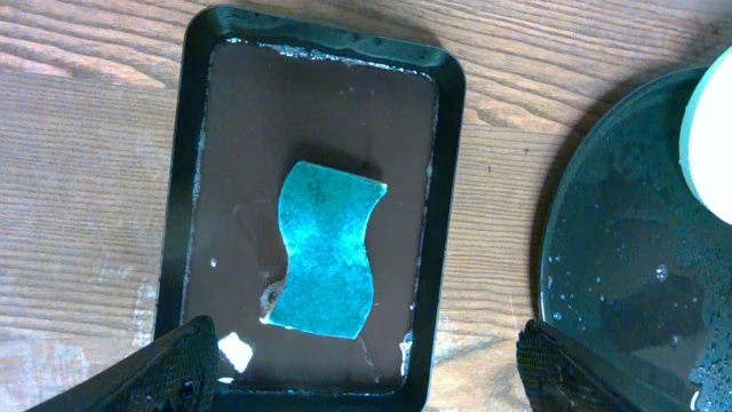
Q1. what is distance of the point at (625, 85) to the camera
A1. ~33.5 cm

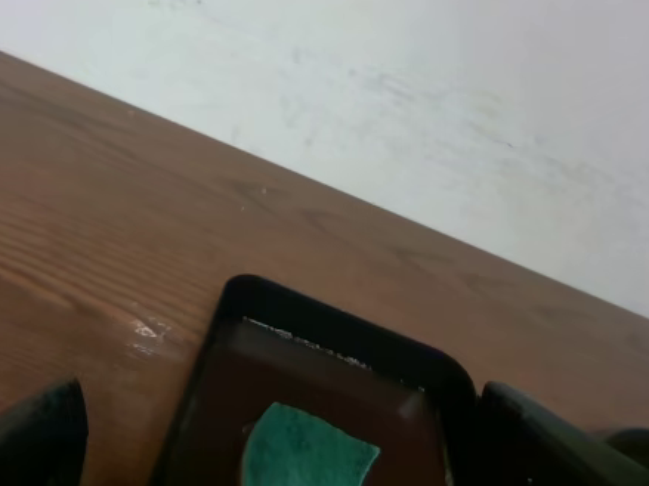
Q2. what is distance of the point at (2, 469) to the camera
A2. ~6.5 cm

